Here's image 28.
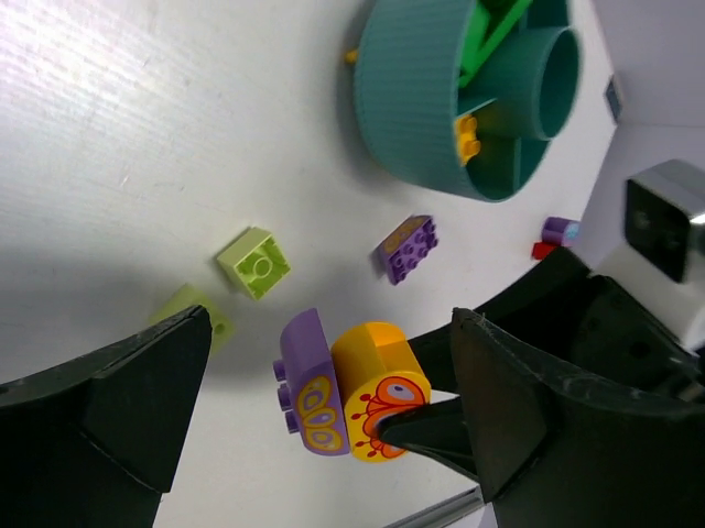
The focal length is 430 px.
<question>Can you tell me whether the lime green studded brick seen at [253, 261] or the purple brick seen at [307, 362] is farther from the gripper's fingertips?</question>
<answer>the lime green studded brick</answer>
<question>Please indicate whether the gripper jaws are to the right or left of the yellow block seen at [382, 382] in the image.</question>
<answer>left</answer>
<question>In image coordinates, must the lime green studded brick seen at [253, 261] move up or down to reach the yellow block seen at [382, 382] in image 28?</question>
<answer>down</answer>
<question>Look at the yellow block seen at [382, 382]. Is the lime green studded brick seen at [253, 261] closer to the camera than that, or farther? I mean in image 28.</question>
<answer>farther</answer>
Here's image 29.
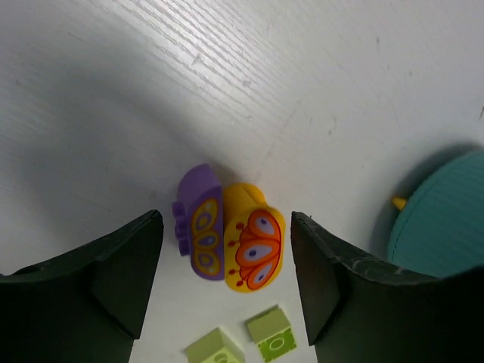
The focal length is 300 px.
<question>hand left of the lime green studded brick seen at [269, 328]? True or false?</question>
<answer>true</answer>
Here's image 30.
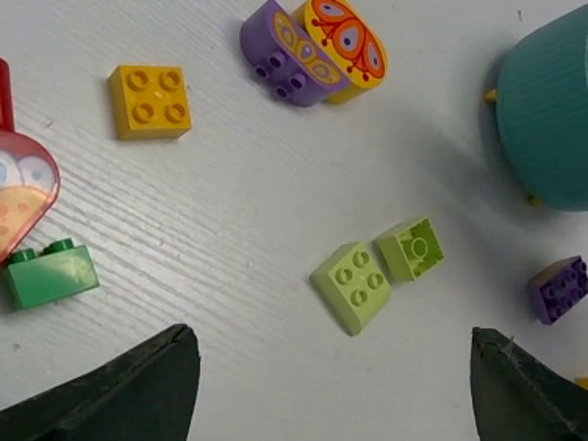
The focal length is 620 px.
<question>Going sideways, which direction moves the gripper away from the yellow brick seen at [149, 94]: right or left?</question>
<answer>right</answer>
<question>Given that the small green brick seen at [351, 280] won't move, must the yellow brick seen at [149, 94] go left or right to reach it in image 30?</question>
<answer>right</answer>
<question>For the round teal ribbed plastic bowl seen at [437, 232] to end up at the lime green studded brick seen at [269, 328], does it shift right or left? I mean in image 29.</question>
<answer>left</answer>
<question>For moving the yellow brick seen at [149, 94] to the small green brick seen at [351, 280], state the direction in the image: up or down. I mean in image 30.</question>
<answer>down</answer>
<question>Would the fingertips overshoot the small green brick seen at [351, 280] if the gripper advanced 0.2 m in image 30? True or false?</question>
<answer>true</answer>
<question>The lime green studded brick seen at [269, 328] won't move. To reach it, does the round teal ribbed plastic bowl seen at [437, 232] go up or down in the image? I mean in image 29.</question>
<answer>down</answer>
